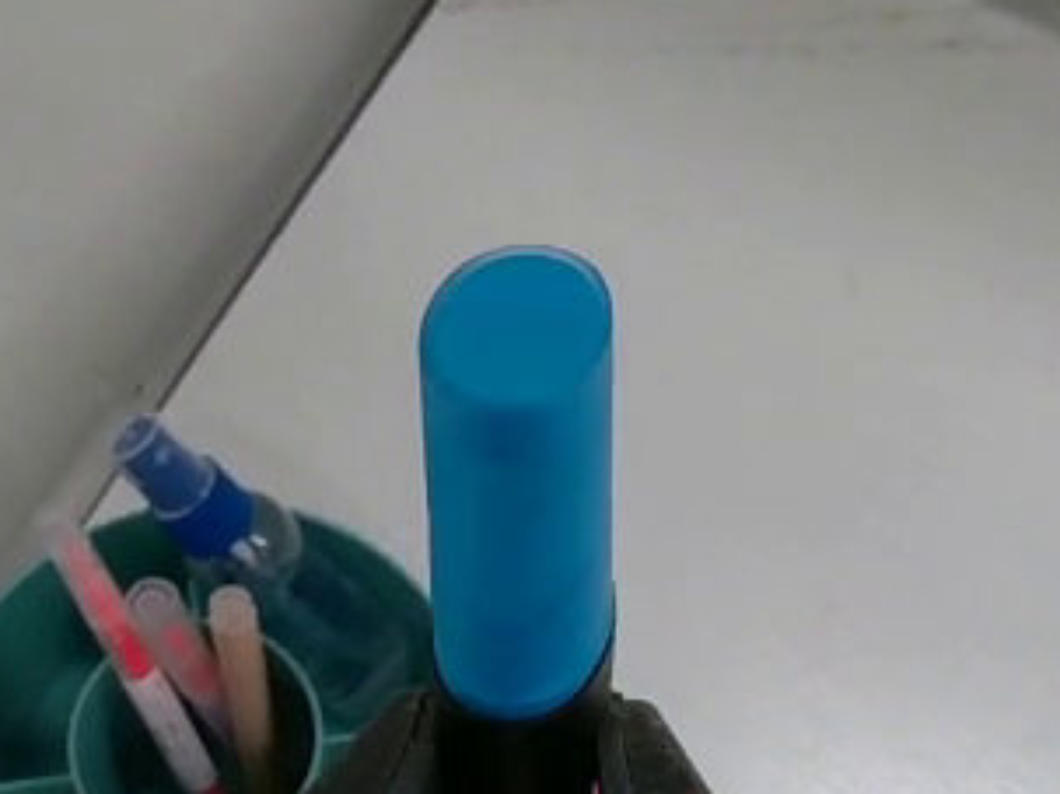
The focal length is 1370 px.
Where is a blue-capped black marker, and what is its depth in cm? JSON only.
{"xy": [516, 341], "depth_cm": 10.3}
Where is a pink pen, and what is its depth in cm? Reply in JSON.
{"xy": [89, 578], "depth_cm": 31.6}
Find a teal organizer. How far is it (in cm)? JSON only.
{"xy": [33, 729], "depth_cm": 38.8}
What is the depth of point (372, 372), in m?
0.511
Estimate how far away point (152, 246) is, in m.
0.510
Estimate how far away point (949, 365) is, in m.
0.541
